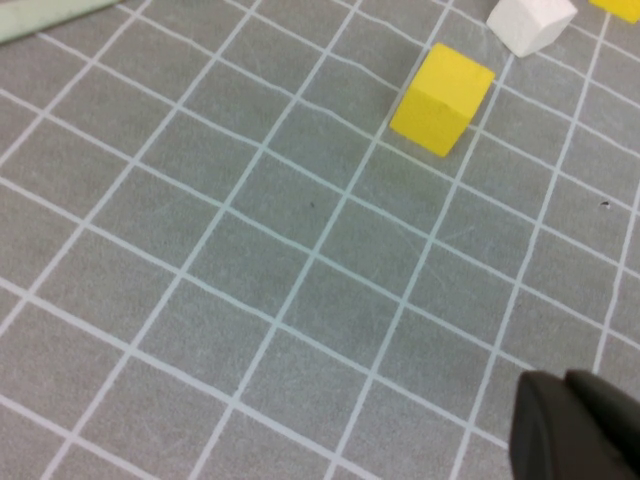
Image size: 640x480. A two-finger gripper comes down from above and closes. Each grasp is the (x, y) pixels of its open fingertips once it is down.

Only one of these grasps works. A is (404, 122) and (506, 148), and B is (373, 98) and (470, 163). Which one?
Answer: B

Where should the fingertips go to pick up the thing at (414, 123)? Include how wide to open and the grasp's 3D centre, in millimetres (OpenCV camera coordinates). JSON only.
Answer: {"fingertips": [[388, 85], [479, 138]], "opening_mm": 58, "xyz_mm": [64, -78, 334]}

